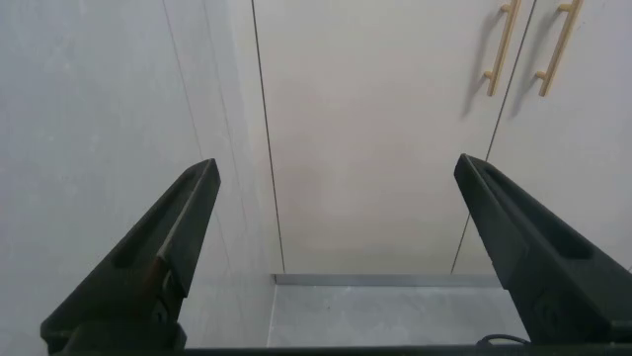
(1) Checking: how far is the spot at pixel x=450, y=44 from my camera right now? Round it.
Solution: 20 inches
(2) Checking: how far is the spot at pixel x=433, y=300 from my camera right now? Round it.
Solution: 35 inches
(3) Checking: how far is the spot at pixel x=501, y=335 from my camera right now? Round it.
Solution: 31 inches
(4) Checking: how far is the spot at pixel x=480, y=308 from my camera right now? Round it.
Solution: 34 inches
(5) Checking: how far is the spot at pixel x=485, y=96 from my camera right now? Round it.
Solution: 22 inches
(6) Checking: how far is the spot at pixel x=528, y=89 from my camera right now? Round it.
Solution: 22 inches
